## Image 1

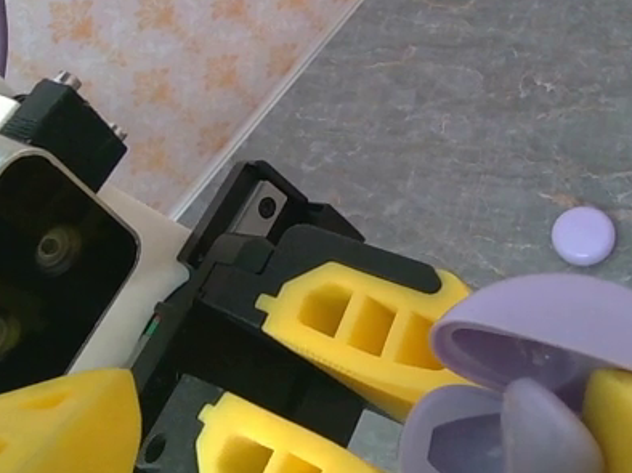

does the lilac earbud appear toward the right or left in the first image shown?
right
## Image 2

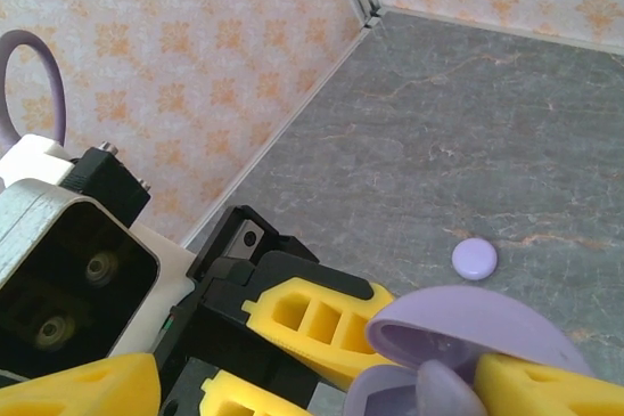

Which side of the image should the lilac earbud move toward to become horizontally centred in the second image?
left
